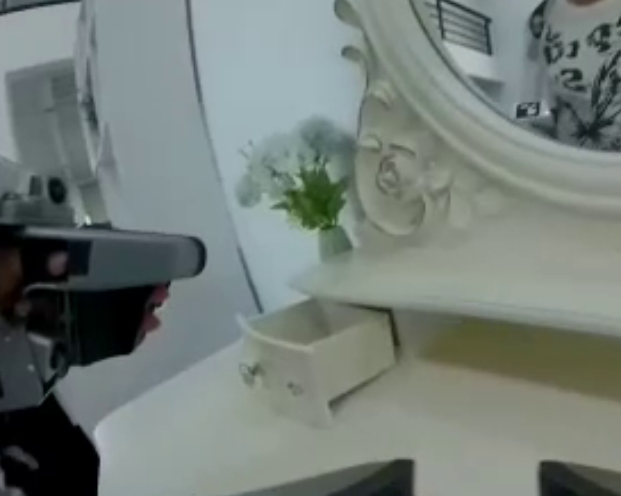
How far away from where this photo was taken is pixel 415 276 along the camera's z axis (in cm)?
31.7

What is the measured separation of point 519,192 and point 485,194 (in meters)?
0.041

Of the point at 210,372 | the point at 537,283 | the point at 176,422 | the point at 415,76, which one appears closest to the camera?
the point at 537,283

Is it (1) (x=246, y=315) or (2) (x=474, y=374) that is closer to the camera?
(2) (x=474, y=374)

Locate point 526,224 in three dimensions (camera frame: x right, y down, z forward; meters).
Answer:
(0.197, -0.028, 0.279)

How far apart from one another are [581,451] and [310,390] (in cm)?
21.4

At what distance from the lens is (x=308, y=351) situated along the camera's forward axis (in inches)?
10.73

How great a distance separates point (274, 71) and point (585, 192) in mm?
553

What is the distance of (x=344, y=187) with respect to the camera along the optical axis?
0.514 m

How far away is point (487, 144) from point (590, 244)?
13.3cm

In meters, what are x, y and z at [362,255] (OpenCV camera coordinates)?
(0.066, 0.010, 0.454)

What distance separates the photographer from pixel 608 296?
0.546ft

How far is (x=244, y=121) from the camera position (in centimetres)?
77.4

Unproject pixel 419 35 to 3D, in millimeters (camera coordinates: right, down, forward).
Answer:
(95, -225, 326)

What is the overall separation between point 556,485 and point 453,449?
0.158 metres

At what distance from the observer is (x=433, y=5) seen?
0.323 metres

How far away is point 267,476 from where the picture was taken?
0.249 metres

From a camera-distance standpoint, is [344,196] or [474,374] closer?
[474,374]

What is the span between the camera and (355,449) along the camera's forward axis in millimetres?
242

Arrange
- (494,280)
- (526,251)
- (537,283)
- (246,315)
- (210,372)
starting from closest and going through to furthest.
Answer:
(537,283)
(494,280)
(526,251)
(210,372)
(246,315)

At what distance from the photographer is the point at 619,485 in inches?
1.99

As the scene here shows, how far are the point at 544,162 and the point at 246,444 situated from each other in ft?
1.186

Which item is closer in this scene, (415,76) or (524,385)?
(524,385)
